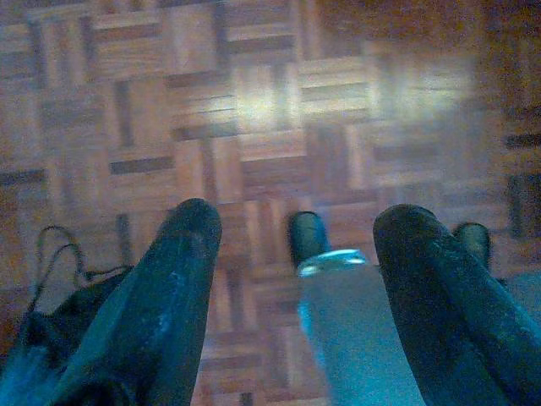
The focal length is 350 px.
Question: How far away does point (68,249) sit from the point where this was shot? A rough figure will do.
Answer: 695 millimetres

Question: Point (160,41) closer than 430 millimetres to the lens? Yes or no?
Answer: No

Question: Depth of point (351,57) from the viewer? A rough figure will do.
Answer: 644 millimetres

Question: Is point (390,73) at less than 290 millimetres from the camera? Yes or no?
Answer: No

